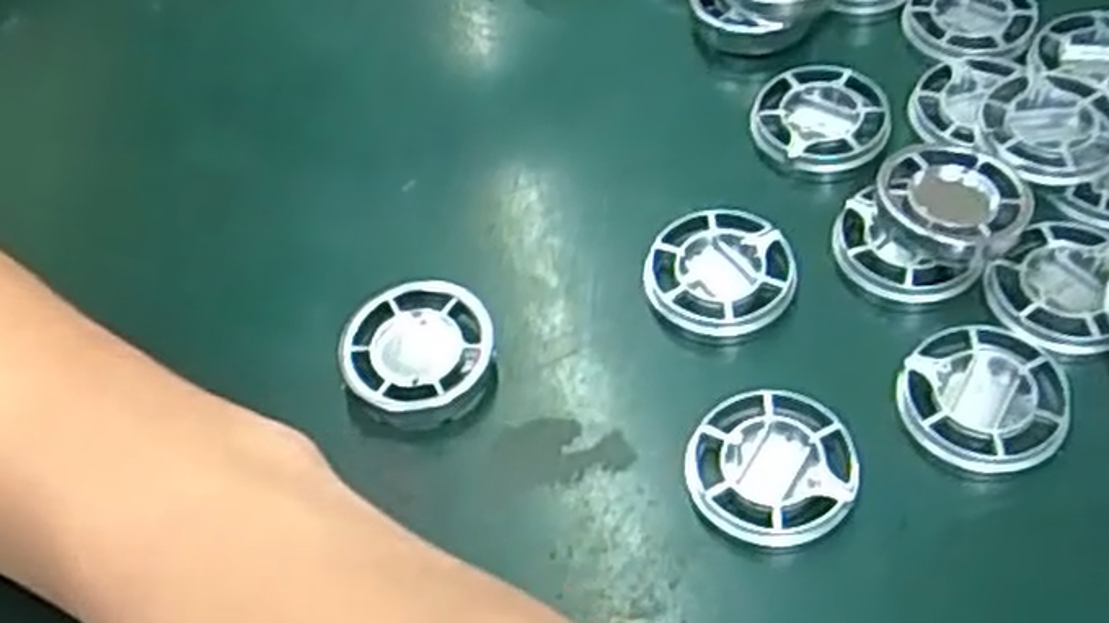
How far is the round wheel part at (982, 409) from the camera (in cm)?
29.0
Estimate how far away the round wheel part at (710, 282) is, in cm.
31.7
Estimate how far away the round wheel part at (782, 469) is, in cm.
28.2
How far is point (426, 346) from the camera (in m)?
0.302
